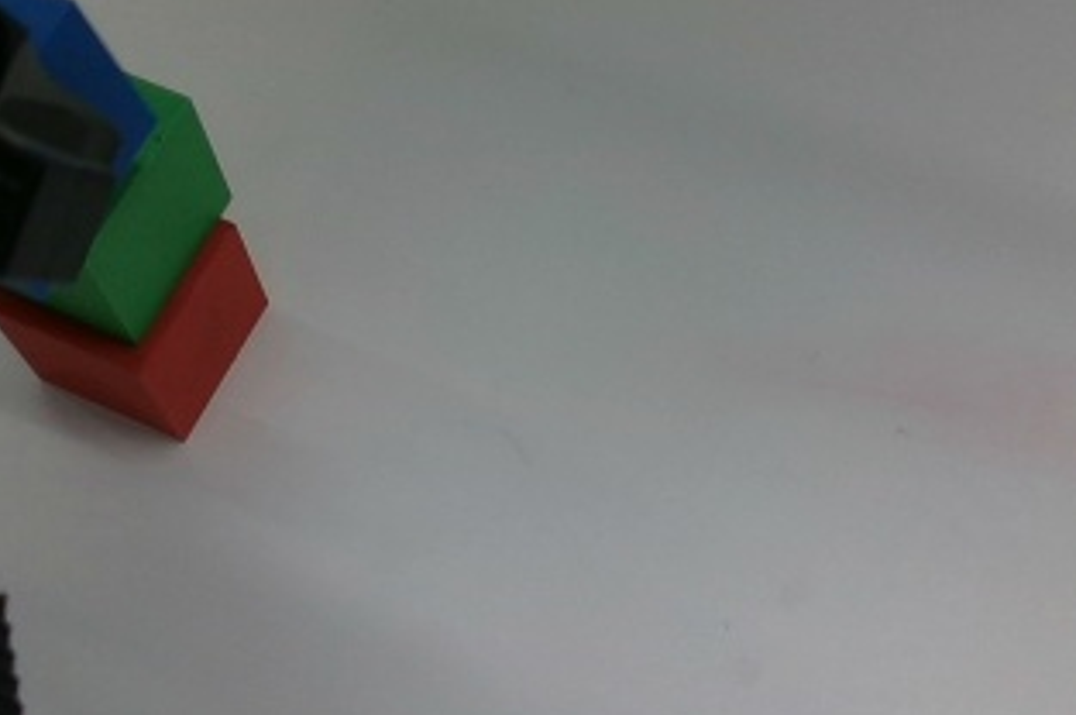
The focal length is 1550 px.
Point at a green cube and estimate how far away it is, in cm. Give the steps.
Position in the image: (149, 211)
Edge pixels: (86, 320), (194, 110)
Span in the image = √((194 − 86)² + (320 − 110)²) = 236 px
Real span ≈ 6.2 cm
Distance from the camera = focal length × real span / span in the image = 1550 × 6.2 / 236 = 40.7 cm
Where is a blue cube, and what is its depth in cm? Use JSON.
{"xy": [67, 36], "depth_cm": 33.9}
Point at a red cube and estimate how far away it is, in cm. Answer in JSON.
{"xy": [139, 335], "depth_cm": 42.0}
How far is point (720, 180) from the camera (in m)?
0.485
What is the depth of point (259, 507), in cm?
44.2
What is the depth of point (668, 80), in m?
0.503
